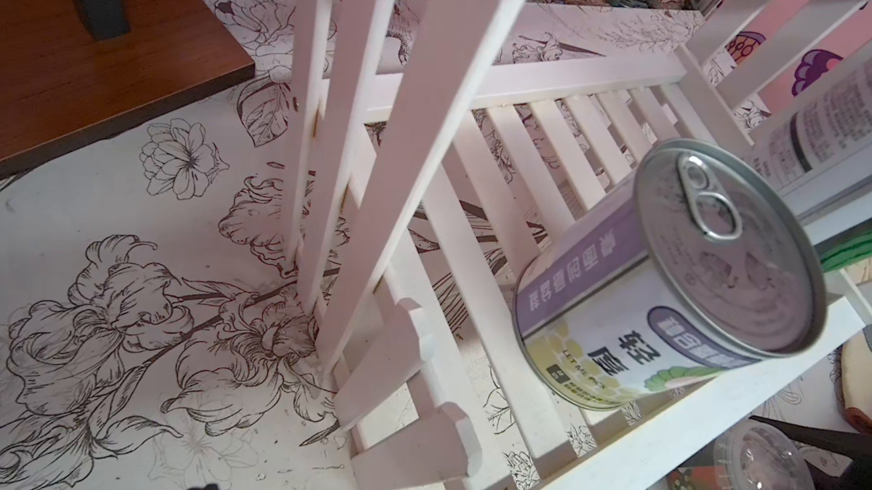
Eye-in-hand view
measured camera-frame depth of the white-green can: 5 inches
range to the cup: 12 inches
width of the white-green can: 3 inches
